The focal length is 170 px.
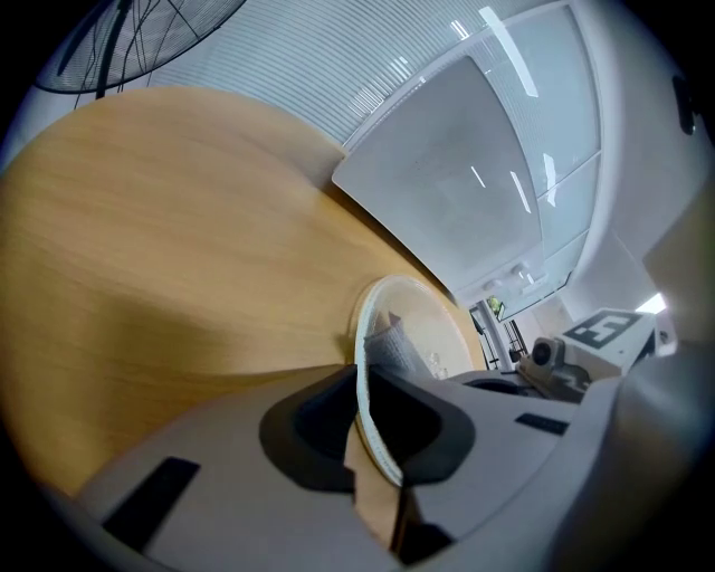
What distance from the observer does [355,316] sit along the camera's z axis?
0.148 meters

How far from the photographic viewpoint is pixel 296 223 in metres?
0.153

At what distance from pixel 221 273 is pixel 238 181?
103mm

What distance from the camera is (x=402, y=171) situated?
0.192m

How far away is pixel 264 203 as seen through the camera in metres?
0.135

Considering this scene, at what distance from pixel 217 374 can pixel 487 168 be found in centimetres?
33.9

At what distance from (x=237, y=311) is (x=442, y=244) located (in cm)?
30.3

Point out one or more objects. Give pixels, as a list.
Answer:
- glass turntable plate [416, 324]

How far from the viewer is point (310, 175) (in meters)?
0.223

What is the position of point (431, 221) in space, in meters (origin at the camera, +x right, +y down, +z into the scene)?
(0.115, -0.101, 0.245)

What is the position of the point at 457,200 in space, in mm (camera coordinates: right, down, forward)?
(146, -127, 215)

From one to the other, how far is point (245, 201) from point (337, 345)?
14.2 centimetres

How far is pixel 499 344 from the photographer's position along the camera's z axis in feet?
3.273

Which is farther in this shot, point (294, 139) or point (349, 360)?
point (294, 139)

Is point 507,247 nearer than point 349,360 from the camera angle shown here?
No

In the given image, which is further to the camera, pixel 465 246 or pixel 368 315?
pixel 465 246

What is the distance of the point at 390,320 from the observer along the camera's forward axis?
15.9 centimetres

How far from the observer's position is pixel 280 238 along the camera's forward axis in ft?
0.428
